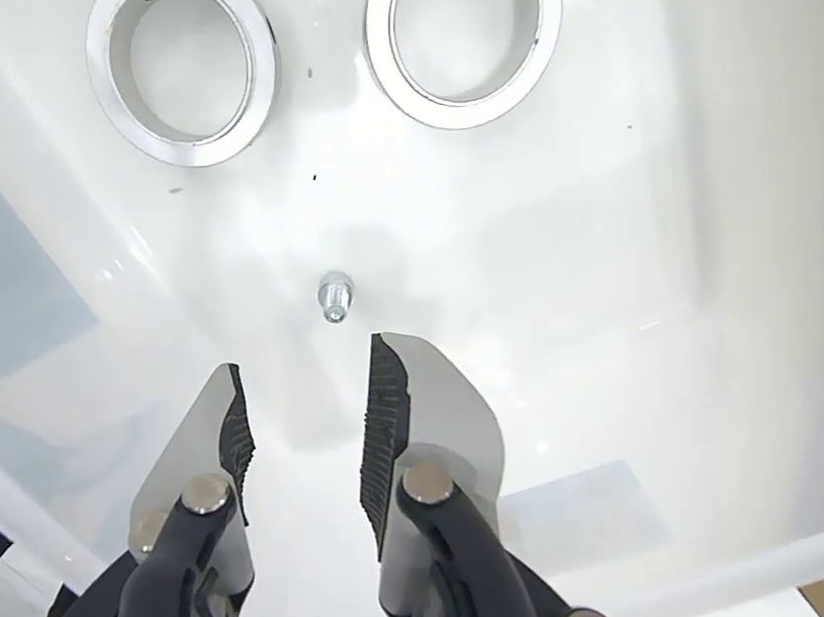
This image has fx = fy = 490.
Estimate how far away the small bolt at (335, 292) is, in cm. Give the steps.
True span ≈ 1.8 cm
Endpoints: (335, 271), (335, 323)
Span in pixels = 323 - 271 = 52 px
Depth = focal length · true span / span in pixels = 490 · 1.8 / 52 = 17.0 cm
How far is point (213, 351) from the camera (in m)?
0.184
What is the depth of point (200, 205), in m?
0.155
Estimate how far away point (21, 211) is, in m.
0.156
